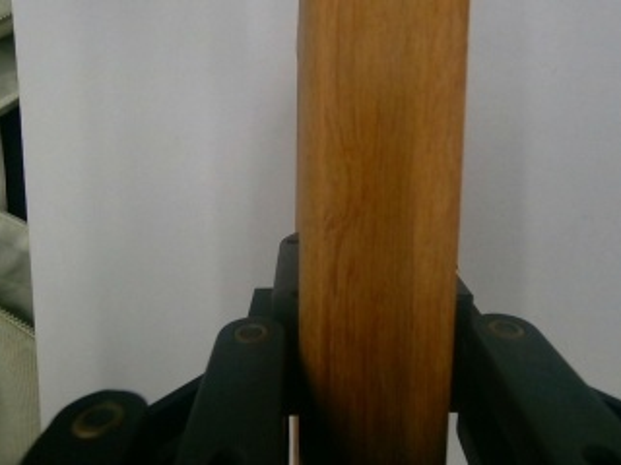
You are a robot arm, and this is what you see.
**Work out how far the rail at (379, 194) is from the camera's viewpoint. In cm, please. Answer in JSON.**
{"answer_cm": 6.5}

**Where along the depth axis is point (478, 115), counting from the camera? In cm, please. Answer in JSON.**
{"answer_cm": 18.3}

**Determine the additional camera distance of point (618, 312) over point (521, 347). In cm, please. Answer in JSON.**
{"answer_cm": 11.5}

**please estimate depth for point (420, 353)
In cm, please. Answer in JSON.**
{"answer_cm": 6.8}

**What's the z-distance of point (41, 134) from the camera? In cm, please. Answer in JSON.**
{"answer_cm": 21.3}

